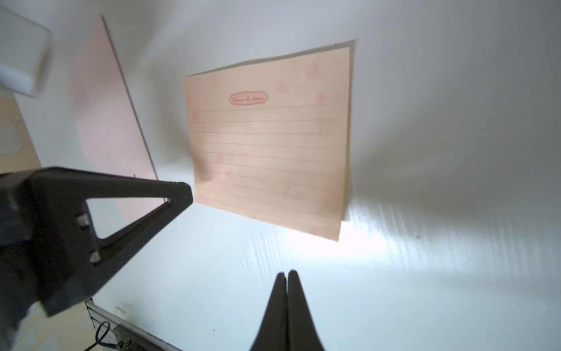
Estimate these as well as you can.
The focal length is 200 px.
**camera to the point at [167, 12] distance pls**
Approximately 0.158 m

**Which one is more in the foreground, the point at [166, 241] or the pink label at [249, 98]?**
The pink label at [249, 98]

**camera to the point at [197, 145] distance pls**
Approximately 0.176 m

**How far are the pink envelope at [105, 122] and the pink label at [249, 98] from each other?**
Approximately 0.220 m

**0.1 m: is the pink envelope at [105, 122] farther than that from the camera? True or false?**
True

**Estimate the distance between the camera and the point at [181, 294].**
Approximately 0.249 m

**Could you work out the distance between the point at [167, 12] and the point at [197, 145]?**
Approximately 0.101 m

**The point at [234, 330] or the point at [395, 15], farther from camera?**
The point at [234, 330]

